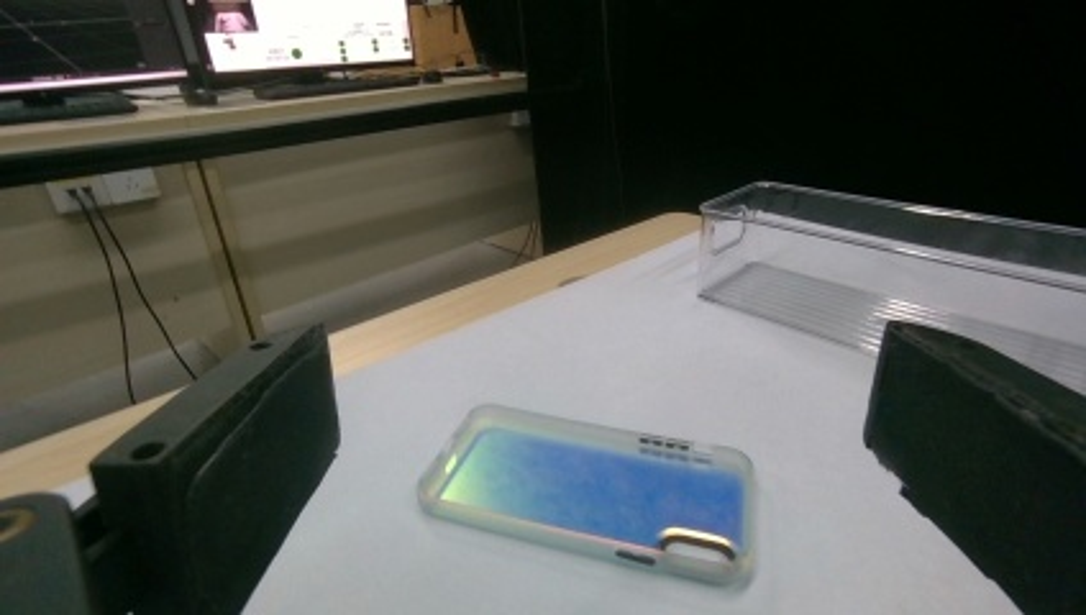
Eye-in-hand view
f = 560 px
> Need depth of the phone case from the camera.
The phone case sits about 25.9 centimeters away.
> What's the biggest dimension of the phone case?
About 15.1 centimeters.
